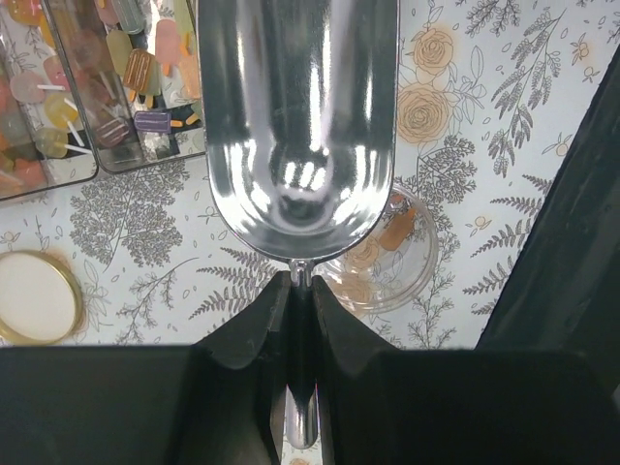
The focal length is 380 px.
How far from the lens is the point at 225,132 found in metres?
0.117

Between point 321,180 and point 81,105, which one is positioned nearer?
point 321,180

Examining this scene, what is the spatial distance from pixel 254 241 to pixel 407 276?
0.654 ft

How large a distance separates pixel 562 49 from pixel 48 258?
1.339 feet

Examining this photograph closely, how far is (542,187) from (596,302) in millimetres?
105

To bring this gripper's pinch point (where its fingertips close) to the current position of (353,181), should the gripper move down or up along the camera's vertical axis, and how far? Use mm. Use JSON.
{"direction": "up", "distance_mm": 35}

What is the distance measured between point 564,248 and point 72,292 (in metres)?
0.386

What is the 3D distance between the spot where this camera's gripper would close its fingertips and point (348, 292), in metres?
0.159

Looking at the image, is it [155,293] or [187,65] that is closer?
[187,65]

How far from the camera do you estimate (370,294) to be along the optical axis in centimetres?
30.1

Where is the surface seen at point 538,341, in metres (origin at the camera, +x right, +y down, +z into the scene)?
(0.190, 0.085, 0.304)

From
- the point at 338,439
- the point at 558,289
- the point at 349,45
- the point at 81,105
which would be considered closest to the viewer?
the point at 338,439

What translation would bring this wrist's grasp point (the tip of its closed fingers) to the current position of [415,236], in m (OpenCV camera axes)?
(0.087, -0.017, 0.138)

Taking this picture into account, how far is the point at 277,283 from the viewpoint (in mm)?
131

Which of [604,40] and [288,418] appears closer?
[288,418]

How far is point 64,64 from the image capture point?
0.213 metres

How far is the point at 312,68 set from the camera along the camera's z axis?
0.109 meters

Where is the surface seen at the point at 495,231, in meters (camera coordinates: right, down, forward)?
(0.145, -0.004, 0.283)

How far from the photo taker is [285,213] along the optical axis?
12.2 centimetres

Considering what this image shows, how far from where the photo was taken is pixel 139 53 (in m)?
0.258

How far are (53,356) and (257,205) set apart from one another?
9.1cm

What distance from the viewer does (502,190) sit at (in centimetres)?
27.5

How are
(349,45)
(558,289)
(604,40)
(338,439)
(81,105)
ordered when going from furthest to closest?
(558,289) → (604,40) → (81,105) → (349,45) → (338,439)

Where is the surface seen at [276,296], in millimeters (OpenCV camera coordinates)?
(-8, 18, 115)

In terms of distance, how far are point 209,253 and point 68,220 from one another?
116 millimetres

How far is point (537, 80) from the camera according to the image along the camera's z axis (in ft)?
0.840

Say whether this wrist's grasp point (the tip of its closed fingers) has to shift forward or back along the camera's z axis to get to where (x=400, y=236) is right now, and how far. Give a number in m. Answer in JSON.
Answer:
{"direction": "forward", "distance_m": 0.138}
